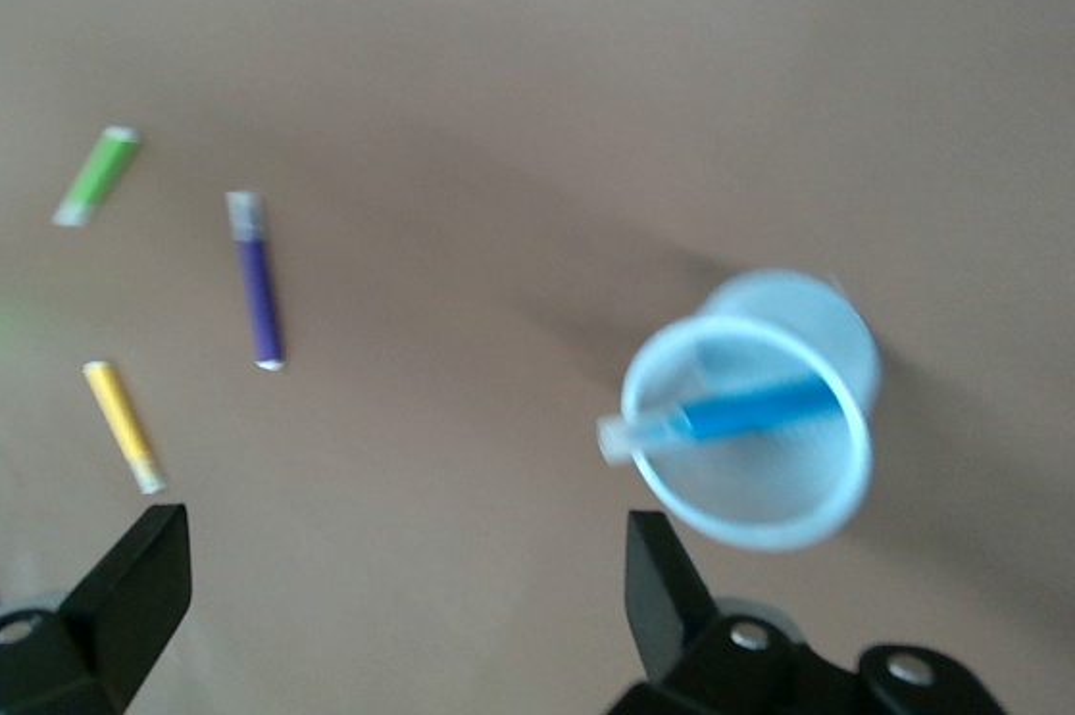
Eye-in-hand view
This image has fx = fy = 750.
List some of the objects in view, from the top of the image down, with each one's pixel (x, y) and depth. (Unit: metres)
green marker: [116, 145]; 0.610 m
purple marker: [247, 218]; 0.537 m
yellow marker: [102, 377]; 0.689 m
blue marker: [760, 410]; 0.310 m
translucent plastic cup: [789, 487]; 0.310 m

